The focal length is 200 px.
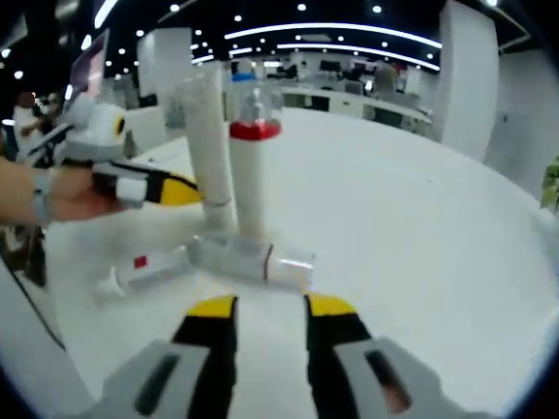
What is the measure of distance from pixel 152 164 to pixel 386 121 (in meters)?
2.93

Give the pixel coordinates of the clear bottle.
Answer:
[252,259]

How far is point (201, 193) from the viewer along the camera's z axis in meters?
0.21

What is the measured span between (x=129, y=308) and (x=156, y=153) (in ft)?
1.52

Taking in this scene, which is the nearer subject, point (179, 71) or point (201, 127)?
point (201, 127)

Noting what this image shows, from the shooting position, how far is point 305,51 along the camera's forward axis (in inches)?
155.45

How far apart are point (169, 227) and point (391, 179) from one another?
406 mm

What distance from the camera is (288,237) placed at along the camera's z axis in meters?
0.24

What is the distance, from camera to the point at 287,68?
4.28 meters

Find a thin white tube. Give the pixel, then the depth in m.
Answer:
(145,268), 0.155 m

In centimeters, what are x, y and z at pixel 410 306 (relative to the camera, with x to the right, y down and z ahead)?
(13.2, 9.7, 15.6)

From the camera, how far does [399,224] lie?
25.7 centimetres

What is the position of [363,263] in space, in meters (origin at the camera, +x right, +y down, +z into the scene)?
(0.093, 0.060, 0.204)

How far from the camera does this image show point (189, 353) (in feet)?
0.17

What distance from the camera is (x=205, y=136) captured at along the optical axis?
174mm

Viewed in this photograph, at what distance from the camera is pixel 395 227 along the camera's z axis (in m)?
0.25

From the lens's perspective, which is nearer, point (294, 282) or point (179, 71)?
point (294, 282)

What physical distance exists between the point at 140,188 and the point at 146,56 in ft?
14.23

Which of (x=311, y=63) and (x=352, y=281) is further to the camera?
(x=311, y=63)
